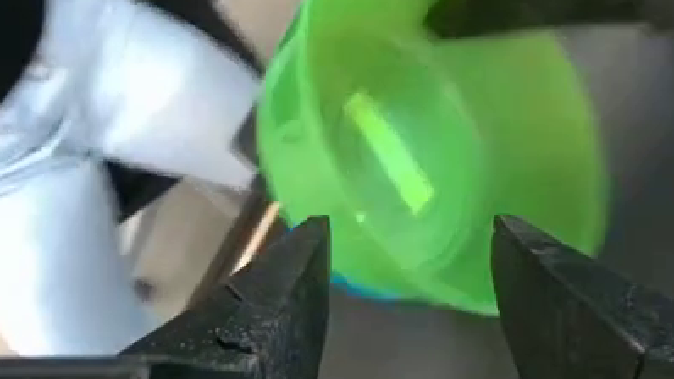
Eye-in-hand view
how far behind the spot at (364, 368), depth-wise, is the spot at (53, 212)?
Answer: 34.7cm
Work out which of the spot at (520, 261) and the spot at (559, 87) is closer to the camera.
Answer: the spot at (520, 261)
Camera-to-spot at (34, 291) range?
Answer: 71.5cm
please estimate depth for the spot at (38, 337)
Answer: 72.9cm
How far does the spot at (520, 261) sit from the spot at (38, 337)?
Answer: 77.6cm
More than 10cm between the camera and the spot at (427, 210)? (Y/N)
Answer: Y
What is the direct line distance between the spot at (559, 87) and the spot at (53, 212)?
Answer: 67.8cm
